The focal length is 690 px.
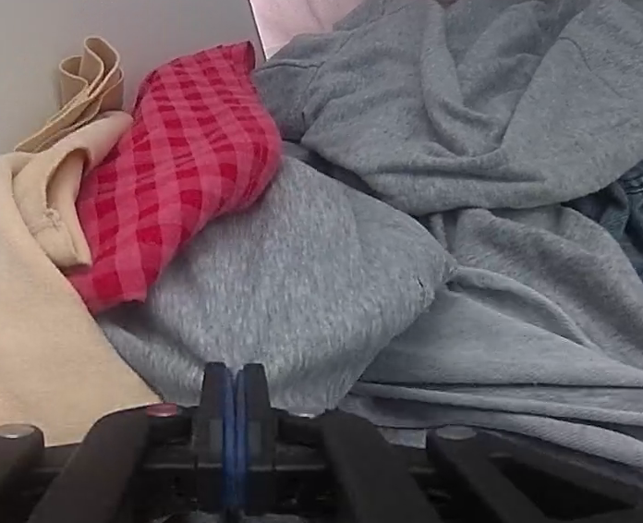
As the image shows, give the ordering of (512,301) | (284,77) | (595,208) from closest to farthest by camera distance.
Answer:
(512,301) < (595,208) < (284,77)

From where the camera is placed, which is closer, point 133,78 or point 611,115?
point 611,115

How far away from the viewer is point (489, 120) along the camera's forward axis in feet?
0.953

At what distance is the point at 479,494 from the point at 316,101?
0.305 meters

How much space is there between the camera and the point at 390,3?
16.91 inches

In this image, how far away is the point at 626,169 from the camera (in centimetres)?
30.4

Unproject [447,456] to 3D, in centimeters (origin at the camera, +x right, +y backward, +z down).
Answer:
(1.8, -9.4, 2.7)

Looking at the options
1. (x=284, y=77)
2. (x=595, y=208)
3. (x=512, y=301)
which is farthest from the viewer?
(x=284, y=77)

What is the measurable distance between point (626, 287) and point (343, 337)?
131 millimetres

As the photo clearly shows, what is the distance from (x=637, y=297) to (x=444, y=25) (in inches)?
7.88

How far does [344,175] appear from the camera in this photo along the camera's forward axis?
12.08 inches

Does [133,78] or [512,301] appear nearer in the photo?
[512,301]

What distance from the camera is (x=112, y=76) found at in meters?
0.343

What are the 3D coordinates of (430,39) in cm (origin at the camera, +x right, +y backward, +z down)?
(5.9, -34.7, -11.5)

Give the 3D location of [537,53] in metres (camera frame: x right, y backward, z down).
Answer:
(0.122, -0.358, -0.113)

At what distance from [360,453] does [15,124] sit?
316mm

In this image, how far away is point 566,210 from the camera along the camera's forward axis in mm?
280

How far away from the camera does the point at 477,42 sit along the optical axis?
0.350 metres

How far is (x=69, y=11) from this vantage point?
35.6cm

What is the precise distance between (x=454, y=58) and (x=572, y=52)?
0.065m

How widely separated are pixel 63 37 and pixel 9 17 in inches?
1.54

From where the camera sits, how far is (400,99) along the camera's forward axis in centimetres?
32.9

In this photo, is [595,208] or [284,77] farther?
[284,77]
